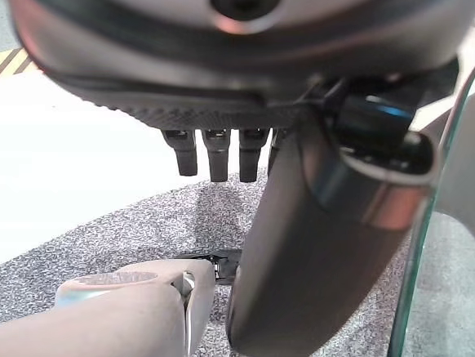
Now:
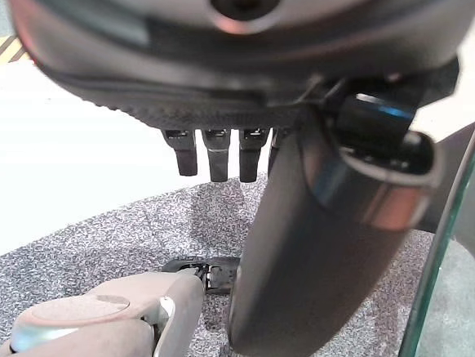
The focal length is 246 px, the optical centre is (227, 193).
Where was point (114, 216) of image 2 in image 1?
[122, 215]
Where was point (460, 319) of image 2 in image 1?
[462, 298]
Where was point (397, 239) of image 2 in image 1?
on the gripper
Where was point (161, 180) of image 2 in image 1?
[165, 178]
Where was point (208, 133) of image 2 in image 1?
on the gripper
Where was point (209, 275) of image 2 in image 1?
[216, 266]
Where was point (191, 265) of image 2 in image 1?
[199, 257]
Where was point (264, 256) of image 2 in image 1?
on the gripper
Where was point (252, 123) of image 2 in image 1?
on the gripper
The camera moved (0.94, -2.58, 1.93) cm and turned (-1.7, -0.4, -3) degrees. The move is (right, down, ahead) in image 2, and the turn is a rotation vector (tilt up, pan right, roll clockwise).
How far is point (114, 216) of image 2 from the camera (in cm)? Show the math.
Same point in image 1: (122, 215)
Lens distortion: small
With the camera's turn undone = (122, 215) rotated by (1.7, 0.4, 3) degrees = (123, 202)
Disparity in y = 202 − 216 = -14 px
Pixels from centre = 202 − 193 = 9 px
Depth = (focal length × move down − pixels from centre × move ahead) / disparity = (246 × (-2.58) − 9 × 1.93) / (-14) = (-634.68 − 17.37) / (-14) = -652.05 / (-14) = 46.6 cm
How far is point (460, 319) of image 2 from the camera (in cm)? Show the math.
Same point in image 1: (462, 298)
Lens distortion: small
With the camera's turn undone = (462, 298) rotated by (1.7, 0.4, 3) degrees = (457, 302)
Disparity in y = 302 − 319 = -17 px
Pixels from centre = 302 − 193 = 109 px
Depth = (focal length × move down − pixels from centre × move ahead) / disparity = (246 × (-2.58) − 109 × 1.93) / (-17) = (-634.68 − 210.37) / (-17) = -845.05 / (-17) = 49.7 cm
